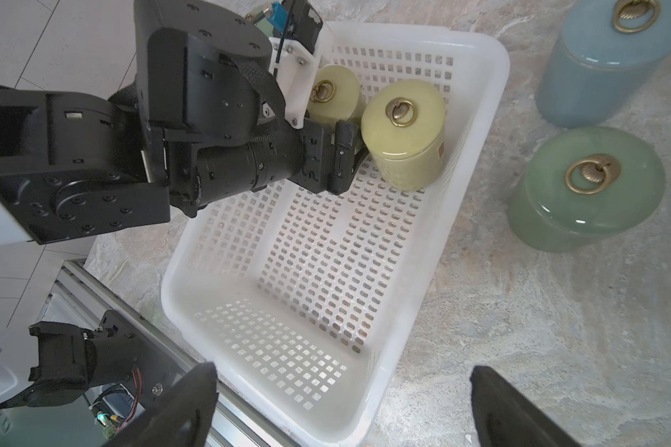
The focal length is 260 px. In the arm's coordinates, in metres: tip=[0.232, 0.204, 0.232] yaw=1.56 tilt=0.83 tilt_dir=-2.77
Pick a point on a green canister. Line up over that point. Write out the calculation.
Green canister: pixel (591, 185)
Spot straight below the gripper: (404, 339)
Gap right in the picture: about 0.137 m
Gap up in the picture: about 0.102 m
Picture right, in the arm's axes = (cos(yaw), sin(yaw)) = (cos(1.56), sin(1.56)) = (0.011, 1.000)
Picture up, in the arm's axes = (-sin(yaw), cos(yaw)) = (-1.000, 0.011)
Move = gap right * picture right + gap up * picture up = 0.137 * (0.011, 1.000) + 0.102 * (-1.000, 0.011) = (-0.100, 0.138) m
Goal = tip + move = (0.232, 0.204) + (-0.100, 0.138) = (0.132, 0.342) m
Length of the move = sqrt((-0.100)^2 + 0.138^2) = 0.170 m
Lined up before moving (within 0.02 m)? 0.170 >= 0.02, so no
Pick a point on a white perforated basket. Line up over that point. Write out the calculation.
White perforated basket: pixel (299, 275)
Spot straight below the gripper: (404, 339)
Gap right in the picture: about -0.157 m
Gap up in the picture: about 0.061 m
Picture right, in the arm's axes = (cos(yaw), sin(yaw)) = (cos(1.56), sin(1.56)) = (0.011, 1.000)
Picture up, in the arm's axes = (-sin(yaw), cos(yaw)) = (-1.000, 0.011)
Move = gap right * picture right + gap up * picture up = -0.157 * (0.011, 1.000) + 0.061 * (-1.000, 0.011) = (-0.063, -0.156) m
Goal = tip + move = (0.232, 0.204) + (-0.063, -0.156) = (0.169, 0.048) m
Length of the move = sqrt((-0.063)^2 + (-0.156)^2) = 0.168 m
Lined up before moving (within 0.02 m)? 0.168 >= 0.02, so no
